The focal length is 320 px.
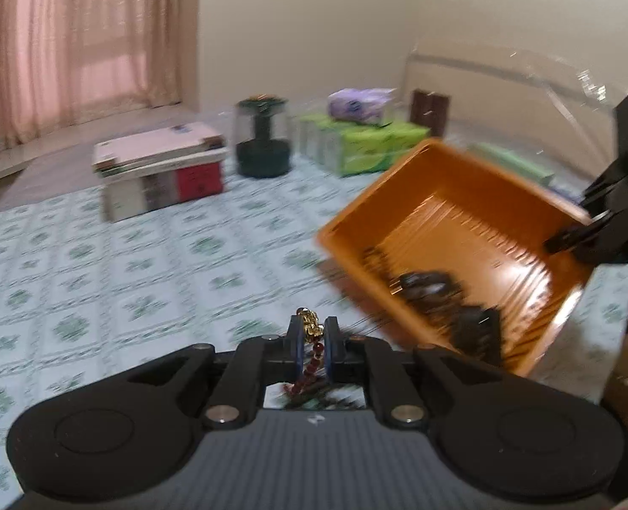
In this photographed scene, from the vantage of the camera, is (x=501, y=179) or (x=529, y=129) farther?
(x=529, y=129)

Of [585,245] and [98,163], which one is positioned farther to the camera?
[98,163]

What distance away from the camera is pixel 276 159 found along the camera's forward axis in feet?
1.930

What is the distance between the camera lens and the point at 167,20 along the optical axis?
131.4 cm

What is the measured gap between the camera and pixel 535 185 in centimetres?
27.0

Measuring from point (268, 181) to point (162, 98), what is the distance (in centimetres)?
153.9

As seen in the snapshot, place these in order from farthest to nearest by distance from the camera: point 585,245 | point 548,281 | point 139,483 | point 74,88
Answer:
point 74,88, point 548,281, point 585,245, point 139,483

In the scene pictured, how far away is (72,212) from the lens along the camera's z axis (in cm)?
46.8

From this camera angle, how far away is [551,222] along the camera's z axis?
10.23 inches

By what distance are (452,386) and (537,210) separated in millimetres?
301

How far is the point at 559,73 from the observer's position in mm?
868

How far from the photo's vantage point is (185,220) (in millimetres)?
454

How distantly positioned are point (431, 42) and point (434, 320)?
5.788ft

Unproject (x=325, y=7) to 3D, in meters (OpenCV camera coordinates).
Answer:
(0.052, -1.182, 1.171)

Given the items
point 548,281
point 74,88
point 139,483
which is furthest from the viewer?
point 74,88

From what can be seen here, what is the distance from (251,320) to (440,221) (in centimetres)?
25.1

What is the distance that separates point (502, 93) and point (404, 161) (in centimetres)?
127.4

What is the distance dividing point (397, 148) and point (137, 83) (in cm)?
171.8

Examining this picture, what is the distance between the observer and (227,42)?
1.077m

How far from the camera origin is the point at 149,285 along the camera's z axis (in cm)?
33.0

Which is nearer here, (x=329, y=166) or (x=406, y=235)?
(x=406, y=235)

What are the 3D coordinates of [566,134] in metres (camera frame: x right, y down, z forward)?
(1.059, -0.498, 0.935)

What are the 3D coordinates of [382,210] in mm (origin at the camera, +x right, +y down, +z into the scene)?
(82, -53, 373)
